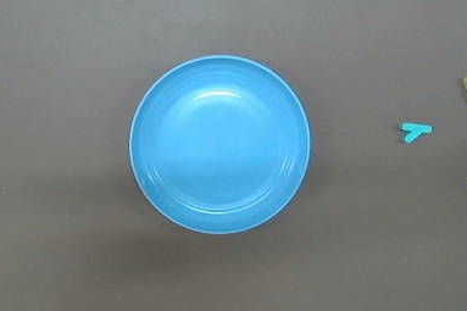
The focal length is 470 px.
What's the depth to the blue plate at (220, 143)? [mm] 535 millimetres.
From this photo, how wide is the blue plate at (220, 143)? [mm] 196 millimetres.
